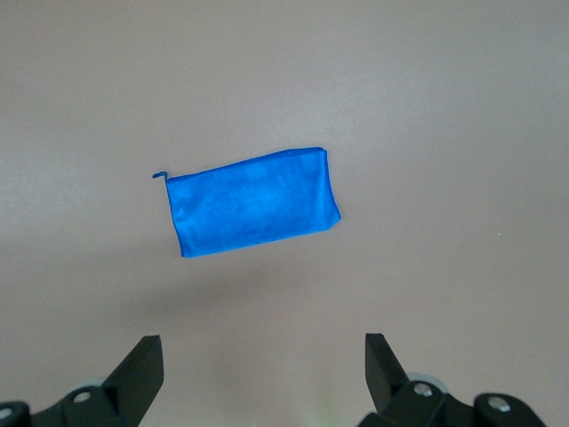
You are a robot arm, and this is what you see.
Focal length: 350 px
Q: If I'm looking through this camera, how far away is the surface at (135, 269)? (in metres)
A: around 0.629 m
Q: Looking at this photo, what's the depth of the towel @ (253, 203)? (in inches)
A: around 24.2 in
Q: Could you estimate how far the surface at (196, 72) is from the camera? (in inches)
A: around 23.0 in
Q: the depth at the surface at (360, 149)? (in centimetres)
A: around 60.3 cm
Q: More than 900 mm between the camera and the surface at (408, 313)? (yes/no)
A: no
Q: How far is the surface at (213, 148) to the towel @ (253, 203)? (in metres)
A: around 0.119 m
